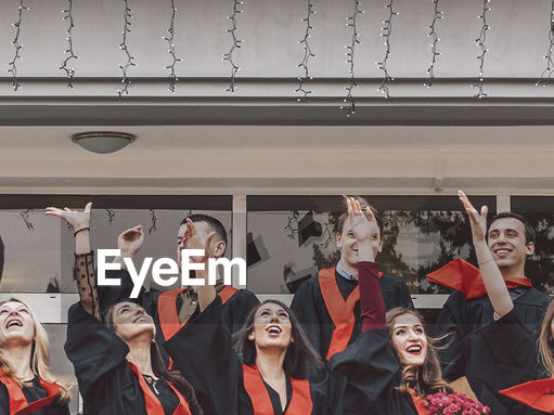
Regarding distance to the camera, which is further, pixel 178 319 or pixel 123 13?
pixel 123 13

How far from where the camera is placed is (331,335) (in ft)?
20.9

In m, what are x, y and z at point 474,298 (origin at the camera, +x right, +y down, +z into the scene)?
(0.87, 0.40, 6.79)

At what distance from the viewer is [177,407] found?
5680 millimetres

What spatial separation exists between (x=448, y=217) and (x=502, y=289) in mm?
2410

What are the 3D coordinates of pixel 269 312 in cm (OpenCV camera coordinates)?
(-3, 39, 567)

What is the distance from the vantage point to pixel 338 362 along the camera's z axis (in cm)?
538

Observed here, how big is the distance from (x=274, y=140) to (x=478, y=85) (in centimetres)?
135

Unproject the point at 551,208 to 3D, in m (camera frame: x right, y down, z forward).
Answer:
(1.56, 0.01, 8.76)

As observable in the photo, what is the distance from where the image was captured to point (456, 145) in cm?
856

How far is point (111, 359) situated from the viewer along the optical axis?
559cm

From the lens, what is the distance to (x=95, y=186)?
872 centimetres

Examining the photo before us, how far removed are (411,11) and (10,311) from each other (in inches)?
111

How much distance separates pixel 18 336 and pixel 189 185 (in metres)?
3.06

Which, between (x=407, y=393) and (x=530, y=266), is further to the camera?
(x=530, y=266)

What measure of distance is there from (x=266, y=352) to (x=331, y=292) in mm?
869

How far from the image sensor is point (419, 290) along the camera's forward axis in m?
8.72

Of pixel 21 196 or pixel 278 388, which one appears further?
pixel 21 196

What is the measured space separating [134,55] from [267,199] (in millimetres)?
1523

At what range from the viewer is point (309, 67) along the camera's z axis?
24.8 feet

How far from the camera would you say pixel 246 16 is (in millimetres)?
7585
